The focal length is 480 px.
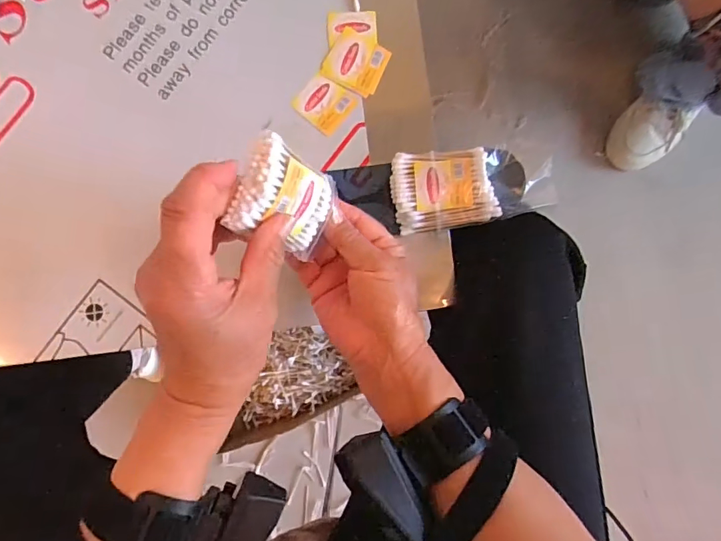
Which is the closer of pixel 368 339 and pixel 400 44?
pixel 368 339

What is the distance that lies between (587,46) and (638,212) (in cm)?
30.5

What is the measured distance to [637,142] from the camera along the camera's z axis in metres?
0.82

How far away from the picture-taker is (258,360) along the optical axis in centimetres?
25.6

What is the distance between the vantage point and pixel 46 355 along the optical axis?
15.08 inches

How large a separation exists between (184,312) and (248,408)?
2.046ft

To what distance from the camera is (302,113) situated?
0.40 metres

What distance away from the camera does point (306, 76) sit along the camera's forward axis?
1.311ft

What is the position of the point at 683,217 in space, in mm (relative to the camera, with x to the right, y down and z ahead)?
(565, -93, 839)

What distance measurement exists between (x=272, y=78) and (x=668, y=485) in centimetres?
91.5

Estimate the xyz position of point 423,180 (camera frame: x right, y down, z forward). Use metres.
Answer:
(0.050, -0.071, 0.378)

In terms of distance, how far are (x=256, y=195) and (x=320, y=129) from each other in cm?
16.2

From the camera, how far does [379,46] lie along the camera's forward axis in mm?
399

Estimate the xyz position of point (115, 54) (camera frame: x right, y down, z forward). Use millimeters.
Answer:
(-203, -179, 397)

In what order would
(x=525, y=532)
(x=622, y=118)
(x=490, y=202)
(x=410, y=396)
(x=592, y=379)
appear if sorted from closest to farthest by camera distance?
(x=525, y=532), (x=410, y=396), (x=490, y=202), (x=622, y=118), (x=592, y=379)

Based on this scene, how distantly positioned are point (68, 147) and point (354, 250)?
26.4cm

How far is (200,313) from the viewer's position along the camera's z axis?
22.7cm

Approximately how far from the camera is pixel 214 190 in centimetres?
23.1

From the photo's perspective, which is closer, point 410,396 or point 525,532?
point 525,532

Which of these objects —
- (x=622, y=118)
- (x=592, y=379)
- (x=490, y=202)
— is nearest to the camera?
(x=490, y=202)

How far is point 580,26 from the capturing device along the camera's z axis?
784 mm

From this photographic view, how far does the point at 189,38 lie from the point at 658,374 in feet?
2.89
